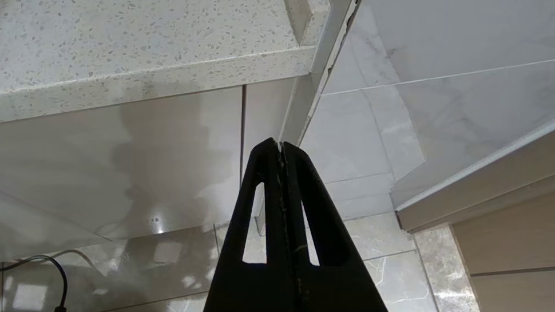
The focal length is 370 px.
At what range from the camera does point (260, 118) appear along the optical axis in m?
0.416

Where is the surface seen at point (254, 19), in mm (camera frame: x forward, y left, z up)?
(308, 19, 113)

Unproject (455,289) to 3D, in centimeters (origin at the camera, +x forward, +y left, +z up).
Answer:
(111.1, -51.9, -39.2)

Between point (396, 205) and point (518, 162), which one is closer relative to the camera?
point (518, 162)

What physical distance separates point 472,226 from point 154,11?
1026mm

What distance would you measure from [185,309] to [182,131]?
0.764 meters

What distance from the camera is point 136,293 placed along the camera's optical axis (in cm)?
99.6

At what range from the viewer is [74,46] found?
0.280 meters

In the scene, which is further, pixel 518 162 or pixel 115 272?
pixel 115 272

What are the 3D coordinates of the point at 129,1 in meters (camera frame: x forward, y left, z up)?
(0.300, 0.123, 0.128)

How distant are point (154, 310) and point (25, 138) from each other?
2.617 feet

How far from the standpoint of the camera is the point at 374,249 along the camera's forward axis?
1.106 metres

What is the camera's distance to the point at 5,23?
27.9cm

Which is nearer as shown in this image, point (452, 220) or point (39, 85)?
point (39, 85)

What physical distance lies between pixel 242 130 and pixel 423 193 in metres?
0.691

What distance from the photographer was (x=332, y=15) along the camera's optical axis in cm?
28.1

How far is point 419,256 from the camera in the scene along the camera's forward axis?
3.662 ft

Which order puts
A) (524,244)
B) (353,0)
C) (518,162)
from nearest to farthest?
(353,0), (518,162), (524,244)

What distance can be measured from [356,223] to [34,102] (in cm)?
97.7

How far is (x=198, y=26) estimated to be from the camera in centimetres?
29.9

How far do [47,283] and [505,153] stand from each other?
3.820 feet

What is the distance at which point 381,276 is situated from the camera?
1092mm

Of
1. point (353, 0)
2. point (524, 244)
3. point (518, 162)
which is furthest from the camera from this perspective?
point (524, 244)
